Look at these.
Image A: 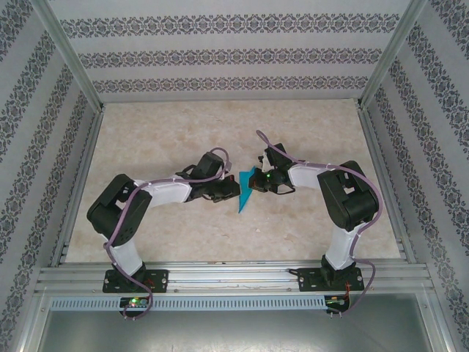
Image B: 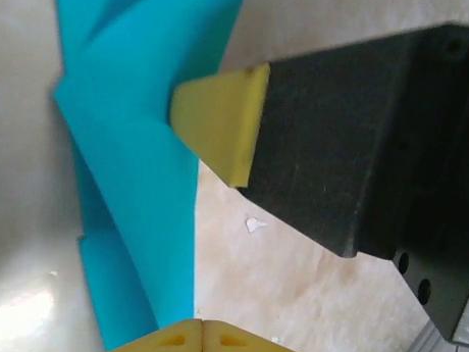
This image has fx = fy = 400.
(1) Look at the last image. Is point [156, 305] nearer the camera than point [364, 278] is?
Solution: Yes
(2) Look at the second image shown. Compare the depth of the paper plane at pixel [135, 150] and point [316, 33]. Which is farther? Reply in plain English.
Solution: Point [316, 33], by depth.
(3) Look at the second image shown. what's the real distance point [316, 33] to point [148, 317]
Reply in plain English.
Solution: Approximately 14.7 centimetres.
